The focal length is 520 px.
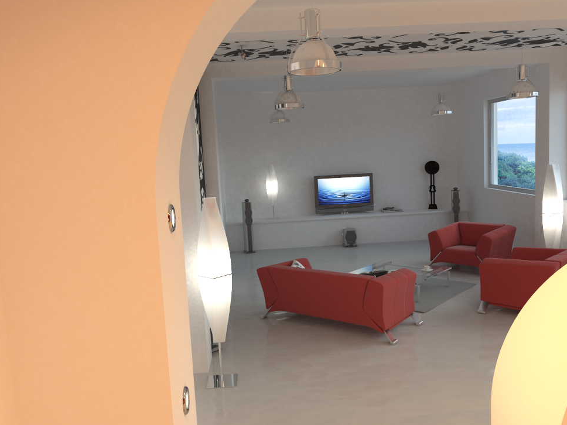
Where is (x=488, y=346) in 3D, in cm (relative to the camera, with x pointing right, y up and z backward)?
(218, -143, -550)

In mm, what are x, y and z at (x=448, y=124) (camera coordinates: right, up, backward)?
(3892, 2059, -12190)

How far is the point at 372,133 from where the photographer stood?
477 inches

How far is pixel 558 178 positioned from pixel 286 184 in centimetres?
605

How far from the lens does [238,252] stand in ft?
38.0

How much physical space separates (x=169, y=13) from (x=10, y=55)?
0.49 meters

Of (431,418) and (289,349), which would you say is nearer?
(431,418)

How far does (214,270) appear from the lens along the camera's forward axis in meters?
4.73

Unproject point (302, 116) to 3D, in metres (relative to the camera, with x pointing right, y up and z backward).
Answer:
(0.44, 2.23, -12.01)

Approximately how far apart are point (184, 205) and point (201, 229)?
367 millimetres

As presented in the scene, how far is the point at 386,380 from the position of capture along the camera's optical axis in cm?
485

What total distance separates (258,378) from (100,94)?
3.98m

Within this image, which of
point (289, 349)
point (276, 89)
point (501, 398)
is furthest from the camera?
point (276, 89)

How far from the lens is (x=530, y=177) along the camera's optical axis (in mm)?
9203

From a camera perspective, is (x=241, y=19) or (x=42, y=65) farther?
(x=241, y=19)

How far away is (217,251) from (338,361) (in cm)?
175

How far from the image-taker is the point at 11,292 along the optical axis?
1.65 meters

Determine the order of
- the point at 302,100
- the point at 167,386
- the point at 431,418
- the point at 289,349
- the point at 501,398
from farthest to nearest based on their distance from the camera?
the point at 302,100 → the point at 289,349 → the point at 431,418 → the point at 501,398 → the point at 167,386

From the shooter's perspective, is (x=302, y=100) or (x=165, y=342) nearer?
(x=165, y=342)

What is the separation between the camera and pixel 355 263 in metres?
9.84

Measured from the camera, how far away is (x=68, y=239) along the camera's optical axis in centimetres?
164

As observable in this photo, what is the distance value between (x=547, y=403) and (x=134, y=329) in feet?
4.90

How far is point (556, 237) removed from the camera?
7679 mm
